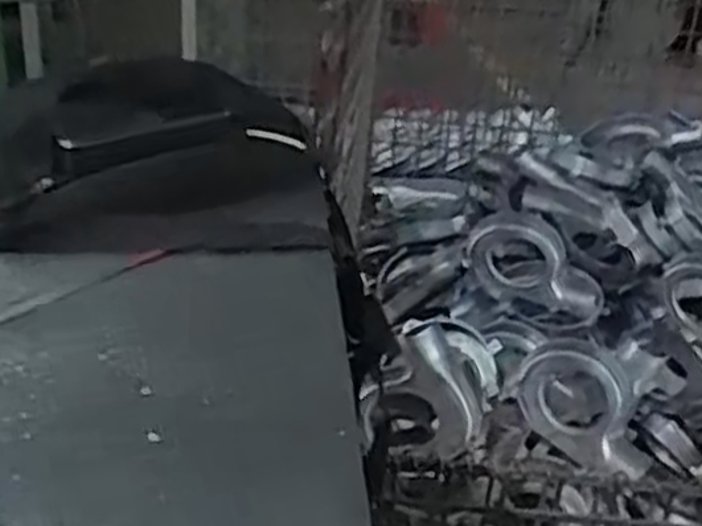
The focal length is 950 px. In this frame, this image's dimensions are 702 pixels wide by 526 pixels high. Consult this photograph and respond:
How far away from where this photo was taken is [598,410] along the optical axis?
118.4 centimetres

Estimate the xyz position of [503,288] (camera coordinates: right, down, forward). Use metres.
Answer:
(0.211, 0.036, 1.312)

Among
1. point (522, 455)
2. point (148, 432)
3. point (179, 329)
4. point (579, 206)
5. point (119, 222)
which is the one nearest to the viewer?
point (148, 432)

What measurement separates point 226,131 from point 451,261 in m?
0.688

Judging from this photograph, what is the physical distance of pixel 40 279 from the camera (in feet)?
1.797

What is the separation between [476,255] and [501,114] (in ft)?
2.750

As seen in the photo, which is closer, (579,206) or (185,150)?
(185,150)

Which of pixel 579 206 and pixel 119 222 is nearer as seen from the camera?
pixel 119 222

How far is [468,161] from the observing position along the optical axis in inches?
79.28

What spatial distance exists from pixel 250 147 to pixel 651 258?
33.02 inches

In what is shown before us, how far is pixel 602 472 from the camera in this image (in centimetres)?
112.0

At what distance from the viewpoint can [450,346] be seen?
1.177 metres

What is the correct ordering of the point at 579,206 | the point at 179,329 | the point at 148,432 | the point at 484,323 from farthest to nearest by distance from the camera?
1. the point at 579,206
2. the point at 484,323
3. the point at 179,329
4. the point at 148,432

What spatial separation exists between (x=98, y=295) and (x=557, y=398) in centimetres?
78.0

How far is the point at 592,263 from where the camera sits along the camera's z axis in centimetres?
137.5

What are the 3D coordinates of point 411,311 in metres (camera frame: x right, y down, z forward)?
(0.086, 0.068, 1.336)

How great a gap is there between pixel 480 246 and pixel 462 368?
9.80 inches

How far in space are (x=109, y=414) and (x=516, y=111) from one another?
188.0 cm

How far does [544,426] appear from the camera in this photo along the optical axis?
117.2cm

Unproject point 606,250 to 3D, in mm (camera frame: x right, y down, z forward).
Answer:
(374, -18, 1385)

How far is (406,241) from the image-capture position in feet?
4.879

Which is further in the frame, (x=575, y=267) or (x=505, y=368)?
(x=575, y=267)

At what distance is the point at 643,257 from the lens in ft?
4.478
